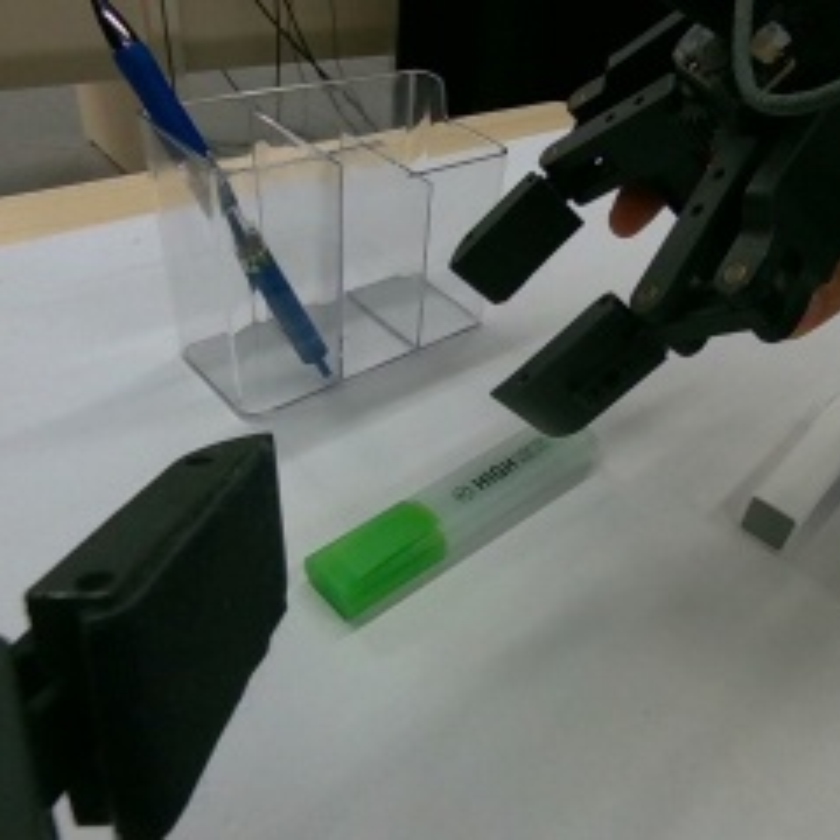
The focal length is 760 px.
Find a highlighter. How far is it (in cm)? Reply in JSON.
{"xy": [397, 551], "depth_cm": 23.9}
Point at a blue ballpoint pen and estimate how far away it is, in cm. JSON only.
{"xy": [134, 61], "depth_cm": 24.6}
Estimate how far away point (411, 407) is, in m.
0.313
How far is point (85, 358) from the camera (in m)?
0.310
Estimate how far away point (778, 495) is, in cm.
27.2
